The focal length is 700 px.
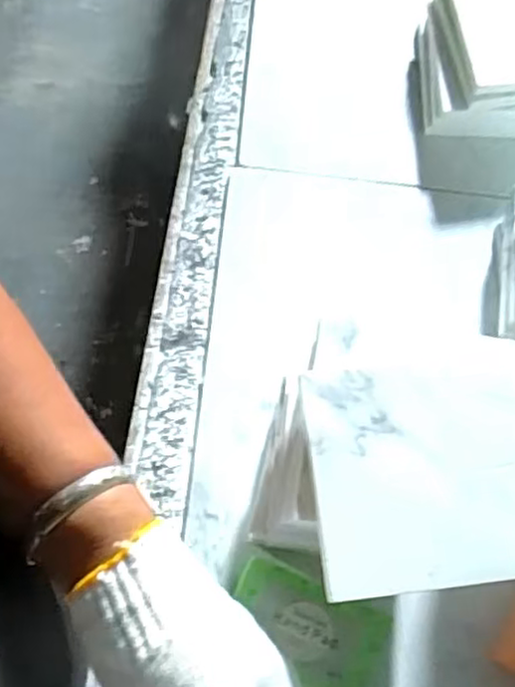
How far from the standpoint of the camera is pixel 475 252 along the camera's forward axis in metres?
0.504

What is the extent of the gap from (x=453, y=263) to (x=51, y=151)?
104.1 centimetres

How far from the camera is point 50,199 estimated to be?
1335 mm

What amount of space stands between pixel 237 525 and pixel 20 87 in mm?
1166

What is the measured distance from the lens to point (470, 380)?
313 millimetres

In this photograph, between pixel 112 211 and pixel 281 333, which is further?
pixel 112 211

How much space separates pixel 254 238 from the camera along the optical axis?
514 millimetres

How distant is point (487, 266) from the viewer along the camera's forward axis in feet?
1.647

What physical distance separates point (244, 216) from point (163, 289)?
0.078 m

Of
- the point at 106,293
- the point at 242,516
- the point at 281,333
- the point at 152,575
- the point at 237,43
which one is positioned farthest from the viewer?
the point at 106,293

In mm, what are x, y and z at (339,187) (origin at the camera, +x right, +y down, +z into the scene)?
(59, -111, 523)

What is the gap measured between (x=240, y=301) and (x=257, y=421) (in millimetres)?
90

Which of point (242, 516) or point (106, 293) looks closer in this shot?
point (242, 516)

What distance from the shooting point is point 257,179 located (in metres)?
0.526

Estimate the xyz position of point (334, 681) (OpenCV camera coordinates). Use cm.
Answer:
(4.4, 19.4, 38.6)

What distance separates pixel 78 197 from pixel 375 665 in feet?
3.703

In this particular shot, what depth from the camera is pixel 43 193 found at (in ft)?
4.385

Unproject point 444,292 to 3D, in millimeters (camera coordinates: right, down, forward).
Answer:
(130, -34, 495)

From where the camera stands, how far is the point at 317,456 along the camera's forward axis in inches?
11.93

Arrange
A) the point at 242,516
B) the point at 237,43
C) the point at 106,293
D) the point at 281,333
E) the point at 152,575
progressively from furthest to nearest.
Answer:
the point at 106,293 → the point at 237,43 → the point at 281,333 → the point at 242,516 → the point at 152,575

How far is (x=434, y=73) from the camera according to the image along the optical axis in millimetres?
519

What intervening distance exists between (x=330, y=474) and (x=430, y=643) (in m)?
0.196

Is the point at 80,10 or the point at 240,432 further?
the point at 80,10
